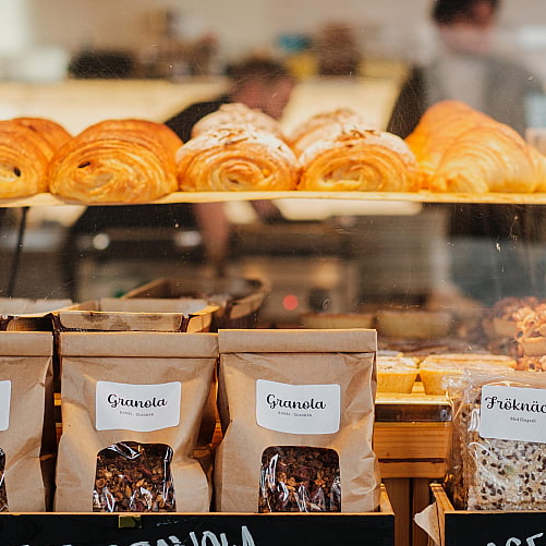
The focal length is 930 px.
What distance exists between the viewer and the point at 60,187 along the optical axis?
2207 mm

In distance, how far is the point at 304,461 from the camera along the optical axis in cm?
160

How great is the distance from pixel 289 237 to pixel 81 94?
684mm

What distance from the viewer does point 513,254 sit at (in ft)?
7.89

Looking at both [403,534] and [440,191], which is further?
[440,191]

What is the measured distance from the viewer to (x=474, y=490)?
155cm

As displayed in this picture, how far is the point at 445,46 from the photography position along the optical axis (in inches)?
100

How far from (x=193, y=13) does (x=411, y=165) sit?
2.55 feet

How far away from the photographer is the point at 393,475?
1829 millimetres

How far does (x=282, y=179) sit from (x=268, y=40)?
1.79 feet

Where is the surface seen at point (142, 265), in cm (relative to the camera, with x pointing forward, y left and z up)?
(243, 34, 2)

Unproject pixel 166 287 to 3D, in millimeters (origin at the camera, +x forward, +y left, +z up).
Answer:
(2446, 281, -38)

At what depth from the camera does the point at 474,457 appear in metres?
1.55

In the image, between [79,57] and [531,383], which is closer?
[531,383]

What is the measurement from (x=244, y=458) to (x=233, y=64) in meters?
1.31

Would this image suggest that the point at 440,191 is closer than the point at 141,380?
No

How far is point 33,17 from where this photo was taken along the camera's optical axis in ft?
8.36

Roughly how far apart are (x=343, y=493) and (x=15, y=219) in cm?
127

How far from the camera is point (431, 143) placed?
7.74 ft

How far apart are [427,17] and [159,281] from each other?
1.03 meters

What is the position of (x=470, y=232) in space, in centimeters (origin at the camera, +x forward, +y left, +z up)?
(239, -51, 10)
